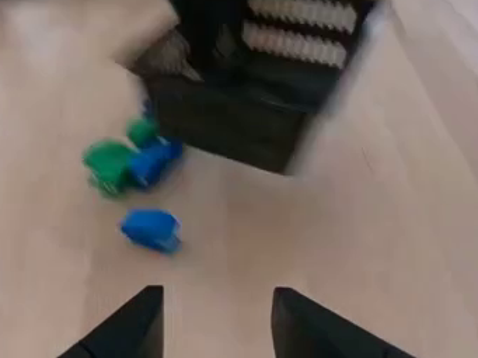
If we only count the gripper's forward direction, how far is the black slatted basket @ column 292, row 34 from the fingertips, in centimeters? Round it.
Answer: around 25 centimeters
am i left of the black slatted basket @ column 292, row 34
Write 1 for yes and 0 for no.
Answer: 1
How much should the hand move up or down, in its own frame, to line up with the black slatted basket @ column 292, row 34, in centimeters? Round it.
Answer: 7 centimeters up
